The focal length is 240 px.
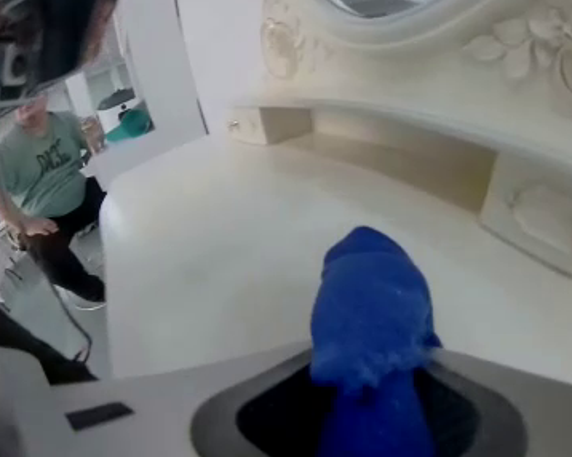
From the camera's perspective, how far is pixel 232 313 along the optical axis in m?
0.18

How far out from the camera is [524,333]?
9.2cm

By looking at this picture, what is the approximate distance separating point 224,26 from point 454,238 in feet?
2.92

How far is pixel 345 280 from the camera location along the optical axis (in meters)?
0.09

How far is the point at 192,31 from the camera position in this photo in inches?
35.69

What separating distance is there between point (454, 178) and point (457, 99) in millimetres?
97

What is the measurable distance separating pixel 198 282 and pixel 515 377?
21.9 centimetres

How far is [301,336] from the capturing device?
147 millimetres

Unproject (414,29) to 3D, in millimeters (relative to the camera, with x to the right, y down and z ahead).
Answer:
(132, -237, 203)

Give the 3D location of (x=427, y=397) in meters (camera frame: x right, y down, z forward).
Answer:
(0.045, 0.060, 0.064)

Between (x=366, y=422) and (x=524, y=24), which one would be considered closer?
(x=366, y=422)

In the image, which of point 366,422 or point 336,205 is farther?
point 336,205

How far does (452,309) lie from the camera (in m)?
0.12

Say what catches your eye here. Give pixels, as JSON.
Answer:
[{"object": "green shirt", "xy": [40, 168]}]

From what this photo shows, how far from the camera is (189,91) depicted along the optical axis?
1.17 m

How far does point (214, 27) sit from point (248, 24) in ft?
0.88

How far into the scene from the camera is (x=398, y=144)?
0.32m
